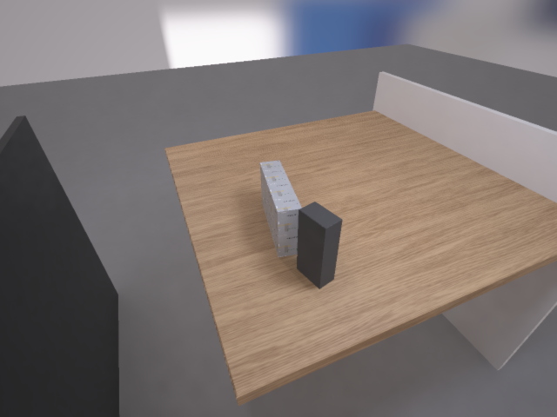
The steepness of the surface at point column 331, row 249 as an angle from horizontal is 90 degrees.
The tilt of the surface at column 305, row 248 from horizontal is 90 degrees.
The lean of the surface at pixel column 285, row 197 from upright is 90 degrees.
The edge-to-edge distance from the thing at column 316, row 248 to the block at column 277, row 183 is 2.6 centimetres.
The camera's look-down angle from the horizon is 37 degrees.
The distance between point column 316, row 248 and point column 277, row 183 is 17.3 centimetres.
